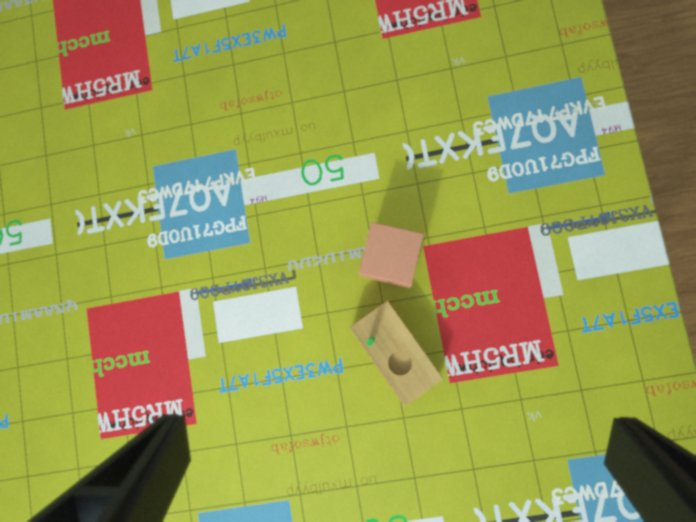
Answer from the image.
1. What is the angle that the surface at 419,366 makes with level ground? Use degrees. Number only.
0
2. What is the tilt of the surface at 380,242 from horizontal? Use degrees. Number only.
0
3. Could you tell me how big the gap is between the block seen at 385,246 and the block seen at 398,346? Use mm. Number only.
12
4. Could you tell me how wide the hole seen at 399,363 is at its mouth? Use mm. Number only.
16
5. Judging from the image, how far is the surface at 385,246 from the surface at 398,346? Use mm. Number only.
67
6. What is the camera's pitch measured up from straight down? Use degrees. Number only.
8
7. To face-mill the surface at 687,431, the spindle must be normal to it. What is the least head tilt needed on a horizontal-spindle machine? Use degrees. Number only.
90
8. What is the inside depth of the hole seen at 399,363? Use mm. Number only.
7
